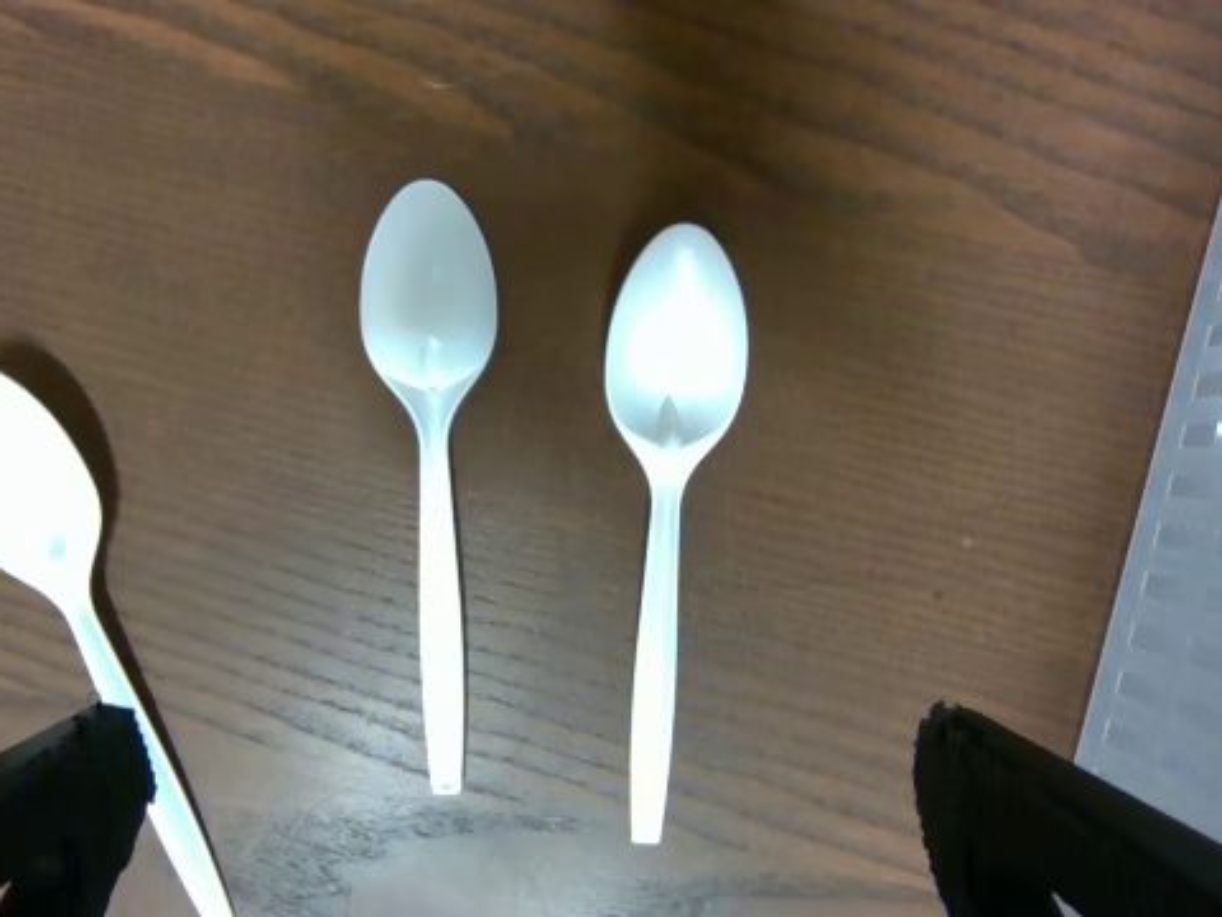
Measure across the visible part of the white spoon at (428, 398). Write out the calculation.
Real size ≈ 16.4 cm
Edges: (428, 182), (428, 770)
Size in pixels = 770 - 182 = 588 px
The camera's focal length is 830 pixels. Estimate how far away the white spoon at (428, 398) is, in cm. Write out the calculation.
Distance from the camera = focal length * real size / size in pixels = 830 * 16.4 / 588 = 23.1 cm
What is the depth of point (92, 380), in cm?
23.2
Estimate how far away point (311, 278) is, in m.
0.23
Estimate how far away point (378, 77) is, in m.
0.23
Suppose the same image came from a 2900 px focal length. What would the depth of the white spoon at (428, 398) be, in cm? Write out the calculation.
Distance from the camera = focal length * real size / size in pixels = 2900 * 16.4 / 588 = 80.9 cm
